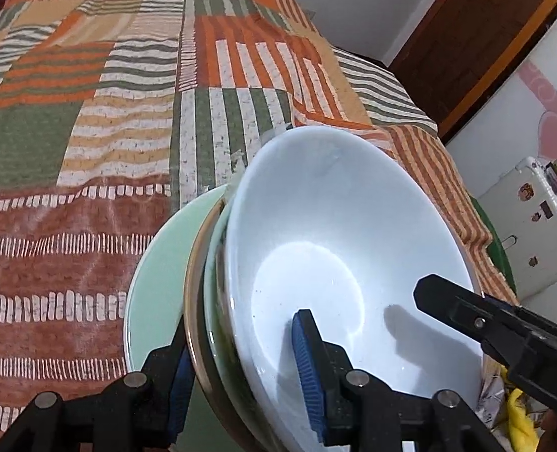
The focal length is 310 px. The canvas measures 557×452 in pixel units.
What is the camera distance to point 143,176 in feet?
0.622

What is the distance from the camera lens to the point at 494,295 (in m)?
0.266

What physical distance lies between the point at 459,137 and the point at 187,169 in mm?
1439

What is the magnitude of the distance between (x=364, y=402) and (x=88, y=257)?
0.163m

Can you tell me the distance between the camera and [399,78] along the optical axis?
6.668 ft

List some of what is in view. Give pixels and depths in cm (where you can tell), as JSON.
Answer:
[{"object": "white bowl", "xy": [349, 243], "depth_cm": 15.6}, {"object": "pale green plate", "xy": [157, 299], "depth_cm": 14.0}, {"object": "white suitcase", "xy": [535, 223]}, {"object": "tan-rimmed bowl", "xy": [198, 319], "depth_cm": 8.7}]

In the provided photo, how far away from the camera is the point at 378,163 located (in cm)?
14.2

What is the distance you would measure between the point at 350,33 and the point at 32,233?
2.241 metres

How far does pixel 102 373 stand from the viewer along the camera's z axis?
0.131 metres

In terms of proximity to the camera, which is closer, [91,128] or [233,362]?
[233,362]

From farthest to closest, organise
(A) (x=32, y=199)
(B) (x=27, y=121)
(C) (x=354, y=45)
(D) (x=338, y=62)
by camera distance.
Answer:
(C) (x=354, y=45) > (D) (x=338, y=62) > (B) (x=27, y=121) > (A) (x=32, y=199)

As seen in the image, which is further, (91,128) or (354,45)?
(354,45)

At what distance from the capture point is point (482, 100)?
1070 mm

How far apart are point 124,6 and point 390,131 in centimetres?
48.8

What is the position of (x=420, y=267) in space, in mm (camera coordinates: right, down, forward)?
(79, 22, 156)

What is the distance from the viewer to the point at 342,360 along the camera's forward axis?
0.086m

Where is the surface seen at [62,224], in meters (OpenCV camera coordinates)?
(-0.134, -0.003, 0.159)

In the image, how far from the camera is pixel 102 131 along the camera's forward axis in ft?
0.675
